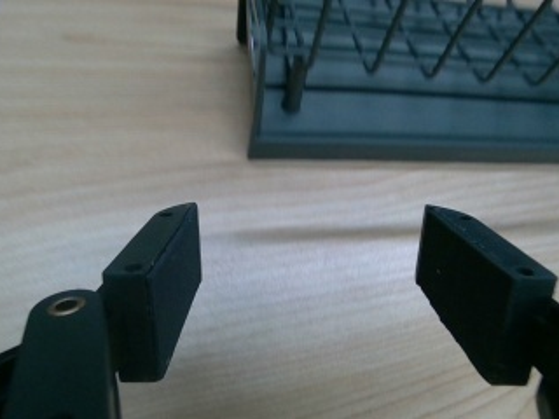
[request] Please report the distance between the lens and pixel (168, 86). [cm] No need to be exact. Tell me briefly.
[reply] The distance between the lens and pixel (168, 86) is 20 cm.
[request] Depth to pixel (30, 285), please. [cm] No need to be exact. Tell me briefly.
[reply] Looking through the camera, pixel (30, 285) is about 13 cm away.
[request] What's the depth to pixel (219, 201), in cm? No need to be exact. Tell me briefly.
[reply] Along the camera's viewing axis, pixel (219, 201) is 16 cm out.
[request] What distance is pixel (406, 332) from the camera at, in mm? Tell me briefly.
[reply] Relative to the camera, pixel (406, 332) sits at a depth of 147 mm.
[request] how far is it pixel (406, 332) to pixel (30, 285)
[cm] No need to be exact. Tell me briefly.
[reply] The vector from pixel (406, 332) to pixel (30, 285) has a length of 14 cm.
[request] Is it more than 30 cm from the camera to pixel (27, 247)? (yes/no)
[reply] no
